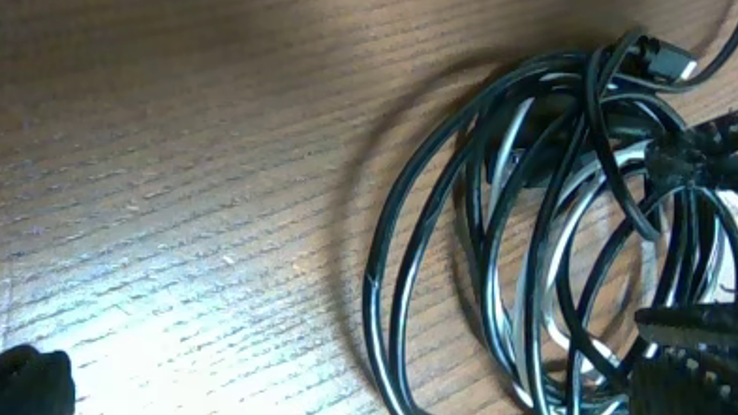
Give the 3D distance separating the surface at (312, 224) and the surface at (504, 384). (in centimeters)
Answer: 9.4 cm
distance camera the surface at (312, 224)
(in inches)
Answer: 6.4 in
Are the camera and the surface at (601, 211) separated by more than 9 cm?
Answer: Yep
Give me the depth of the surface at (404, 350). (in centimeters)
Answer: 17.6 cm
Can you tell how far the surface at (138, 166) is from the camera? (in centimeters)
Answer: 13.6 cm
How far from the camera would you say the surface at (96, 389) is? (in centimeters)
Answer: 13.8 cm
